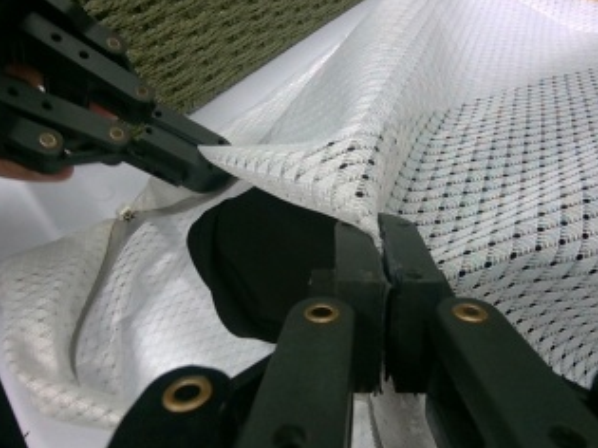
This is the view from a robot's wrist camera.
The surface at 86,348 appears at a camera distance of 22.7 centimetres.
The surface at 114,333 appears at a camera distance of 23.0 centimetres.
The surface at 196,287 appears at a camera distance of 23.8 centimetres.
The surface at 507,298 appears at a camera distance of 12.9 centimetres.
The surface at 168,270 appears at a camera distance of 24.8 centimetres.
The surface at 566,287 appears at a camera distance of 12.1 centimetres.
